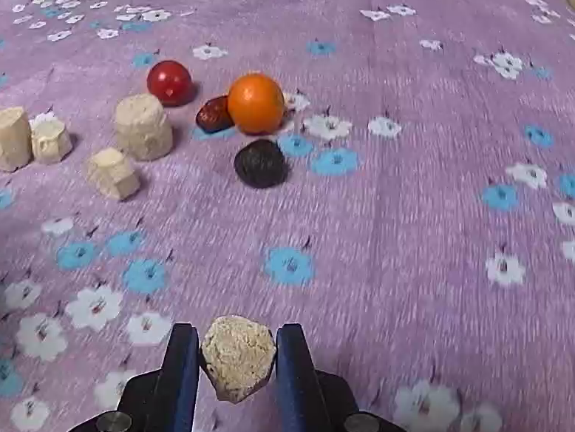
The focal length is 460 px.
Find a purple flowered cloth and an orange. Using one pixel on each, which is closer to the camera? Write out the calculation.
Purple flowered cloth: pixel (487, 235), depth ≈ 19.8 cm
Orange: pixel (253, 98), depth ≈ 24.5 cm
Depths: 19.8 < 24.5
Closer to the camera: purple flowered cloth
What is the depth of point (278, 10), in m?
0.386
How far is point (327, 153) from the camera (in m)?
0.249
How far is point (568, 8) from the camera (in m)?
0.376
